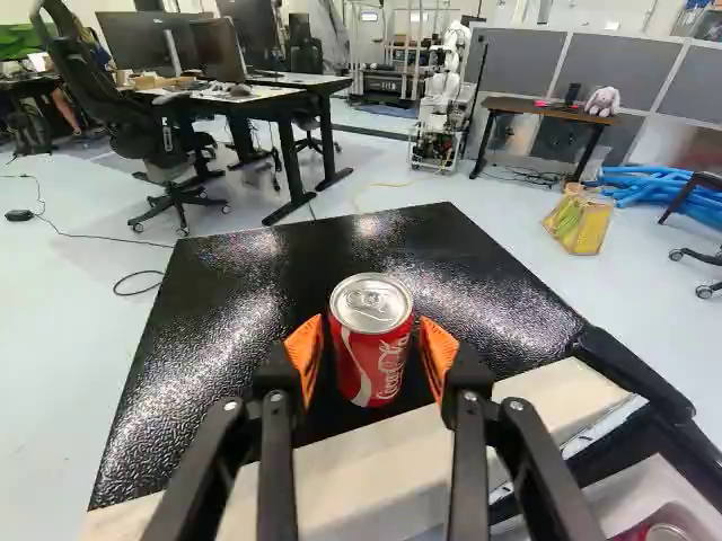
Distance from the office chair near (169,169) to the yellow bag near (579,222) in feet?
~8.5 feet
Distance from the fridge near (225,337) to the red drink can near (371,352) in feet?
~0.6 feet
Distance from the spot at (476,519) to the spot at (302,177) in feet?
~9.2 feet
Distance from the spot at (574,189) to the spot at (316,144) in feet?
~8.2 feet
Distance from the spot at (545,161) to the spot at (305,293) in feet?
~11.0 feet
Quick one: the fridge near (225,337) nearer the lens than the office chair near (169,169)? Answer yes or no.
Yes
